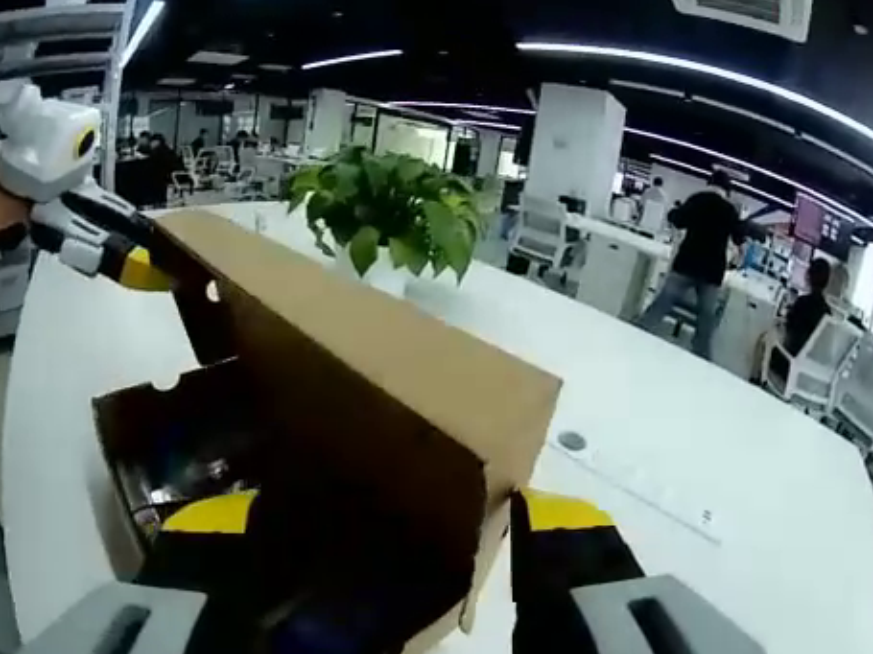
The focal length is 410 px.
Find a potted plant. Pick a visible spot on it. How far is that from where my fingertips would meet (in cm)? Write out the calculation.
Where the fingertips would meet: at (418, 483), depth ≈ 12.8 cm
Potted plant: at (398, 215), depth ≈ 64.6 cm
Ahead = object depth - fingertip depth = 64.6 - 12.8 = 51.8 cm
Right of the fingertips ≈ 1.0 cm
Down from the fingertips ≈ -22.3 cm
Total distance = √(ahead² + right² + down²) = √(51.8² + 1.0² + (-22.3)²) = 56.4 cm
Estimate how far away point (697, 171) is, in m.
4.595
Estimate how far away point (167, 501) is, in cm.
26.7
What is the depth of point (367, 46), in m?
4.575
